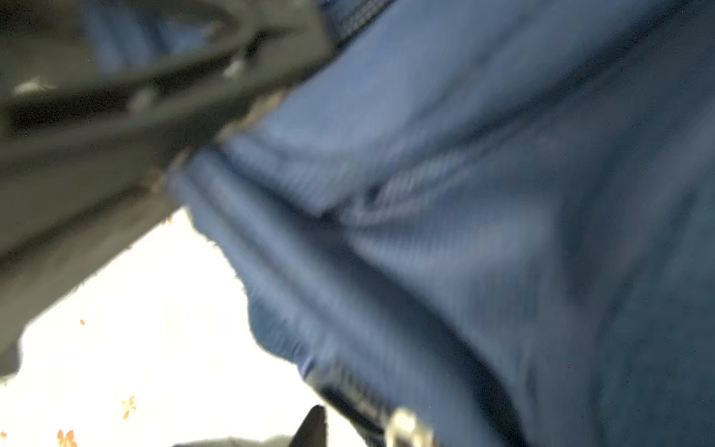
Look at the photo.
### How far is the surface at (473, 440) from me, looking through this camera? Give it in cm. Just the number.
5.2

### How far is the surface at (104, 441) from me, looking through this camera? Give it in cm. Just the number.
20.3

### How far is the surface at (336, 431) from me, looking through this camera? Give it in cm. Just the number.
16.3

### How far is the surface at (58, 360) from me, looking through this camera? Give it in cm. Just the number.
22.8

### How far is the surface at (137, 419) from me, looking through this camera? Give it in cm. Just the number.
20.0

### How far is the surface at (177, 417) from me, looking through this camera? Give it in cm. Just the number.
19.2

